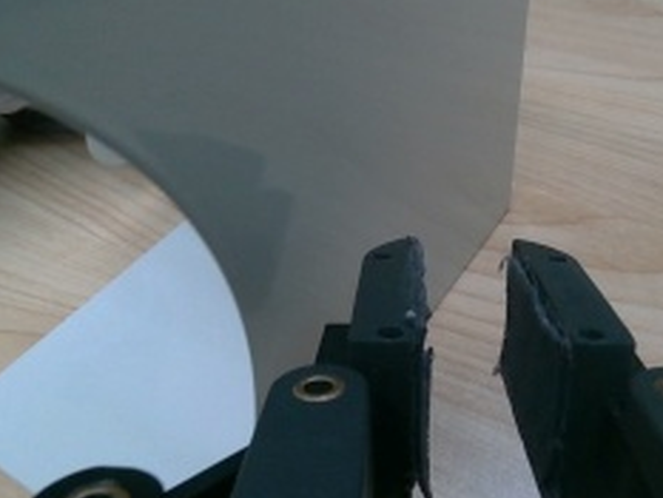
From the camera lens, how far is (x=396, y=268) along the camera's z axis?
0.09 metres

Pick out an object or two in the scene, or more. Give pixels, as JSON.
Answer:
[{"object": "grey plate", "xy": [283, 103]}]

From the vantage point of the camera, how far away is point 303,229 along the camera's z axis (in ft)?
0.31

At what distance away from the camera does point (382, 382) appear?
0.241 ft

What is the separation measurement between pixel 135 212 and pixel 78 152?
0.05 meters

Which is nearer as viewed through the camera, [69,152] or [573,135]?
[573,135]

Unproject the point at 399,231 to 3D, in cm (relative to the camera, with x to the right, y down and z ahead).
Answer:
(1.5, -0.4, 12.9)

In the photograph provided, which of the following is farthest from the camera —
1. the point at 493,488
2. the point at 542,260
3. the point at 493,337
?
the point at 493,337

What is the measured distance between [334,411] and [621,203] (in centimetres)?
15.5

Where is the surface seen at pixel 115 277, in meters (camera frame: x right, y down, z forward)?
(-0.062, 0.009, 0.190)

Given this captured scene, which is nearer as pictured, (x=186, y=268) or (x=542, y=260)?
(x=542, y=260)

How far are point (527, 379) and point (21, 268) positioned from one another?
0.16 m

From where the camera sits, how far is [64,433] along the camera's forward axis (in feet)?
0.50

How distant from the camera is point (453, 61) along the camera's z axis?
126mm

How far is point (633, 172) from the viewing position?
7.76 inches

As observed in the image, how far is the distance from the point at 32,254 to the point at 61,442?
0.07 metres

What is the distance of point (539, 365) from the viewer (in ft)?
0.26

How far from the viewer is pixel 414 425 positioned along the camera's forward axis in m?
0.07
